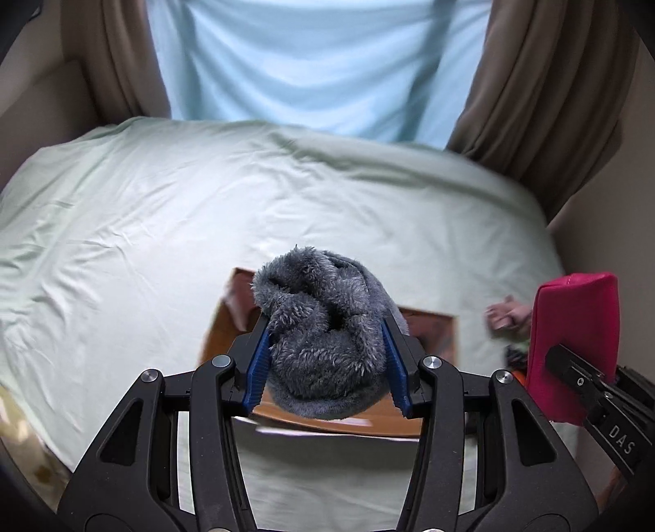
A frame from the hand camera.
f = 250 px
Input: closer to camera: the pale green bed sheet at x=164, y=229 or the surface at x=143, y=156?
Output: pale green bed sheet at x=164, y=229
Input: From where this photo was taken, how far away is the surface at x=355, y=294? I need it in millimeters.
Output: 107
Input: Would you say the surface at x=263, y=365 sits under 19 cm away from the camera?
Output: yes
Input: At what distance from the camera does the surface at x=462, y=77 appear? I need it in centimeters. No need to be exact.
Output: 63
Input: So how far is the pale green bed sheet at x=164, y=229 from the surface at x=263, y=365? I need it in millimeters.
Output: 505
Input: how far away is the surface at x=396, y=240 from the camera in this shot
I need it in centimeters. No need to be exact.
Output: 50
